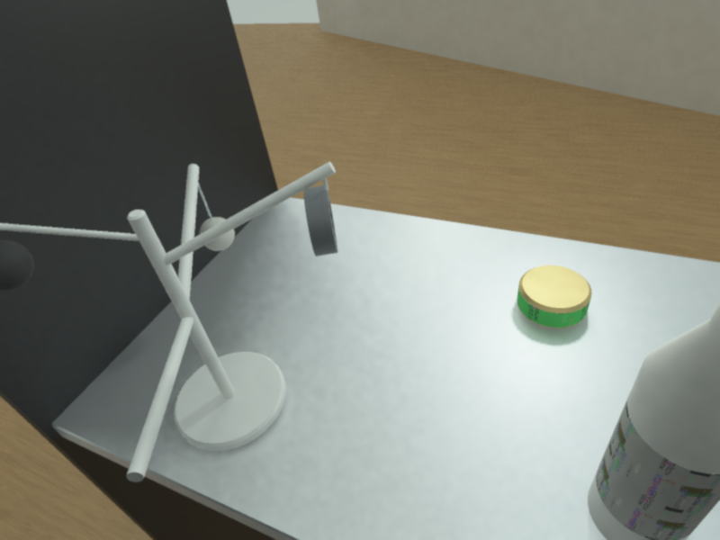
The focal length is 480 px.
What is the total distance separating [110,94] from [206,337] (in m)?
0.31

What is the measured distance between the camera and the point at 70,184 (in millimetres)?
537

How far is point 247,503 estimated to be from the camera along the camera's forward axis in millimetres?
470

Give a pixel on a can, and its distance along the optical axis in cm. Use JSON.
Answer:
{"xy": [553, 296], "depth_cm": 57.8}

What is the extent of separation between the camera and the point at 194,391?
1.846ft

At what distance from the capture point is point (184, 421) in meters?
0.53

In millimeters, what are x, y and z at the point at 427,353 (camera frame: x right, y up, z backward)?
(83, -101, -581)

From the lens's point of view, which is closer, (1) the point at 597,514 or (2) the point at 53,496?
(1) the point at 597,514

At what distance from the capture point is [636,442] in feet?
1.07

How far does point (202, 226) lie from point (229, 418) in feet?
0.77

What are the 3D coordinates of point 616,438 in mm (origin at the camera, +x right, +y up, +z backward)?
(191, -126, -356)

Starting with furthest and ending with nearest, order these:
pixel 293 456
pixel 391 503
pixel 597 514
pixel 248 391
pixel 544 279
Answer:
1. pixel 544 279
2. pixel 248 391
3. pixel 293 456
4. pixel 391 503
5. pixel 597 514

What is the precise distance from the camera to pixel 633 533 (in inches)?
14.82

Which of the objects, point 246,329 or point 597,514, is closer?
point 597,514

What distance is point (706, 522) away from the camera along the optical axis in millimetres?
409

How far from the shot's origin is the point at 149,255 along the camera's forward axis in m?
0.41

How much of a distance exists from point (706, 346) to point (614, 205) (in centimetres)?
213.9

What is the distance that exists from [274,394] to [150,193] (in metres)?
0.32
